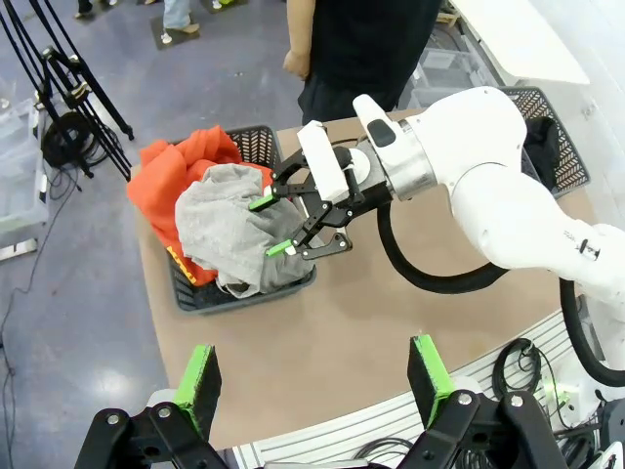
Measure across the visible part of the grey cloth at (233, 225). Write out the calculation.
Actual span ≈ 20.2 cm
Edges: (193, 183), (290, 283)
Apparent span = sqrt((290 - 193)^2 + (283 - 183)^2) = 139 px
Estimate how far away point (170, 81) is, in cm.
182.3
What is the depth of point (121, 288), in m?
1.438
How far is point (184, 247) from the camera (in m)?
0.458
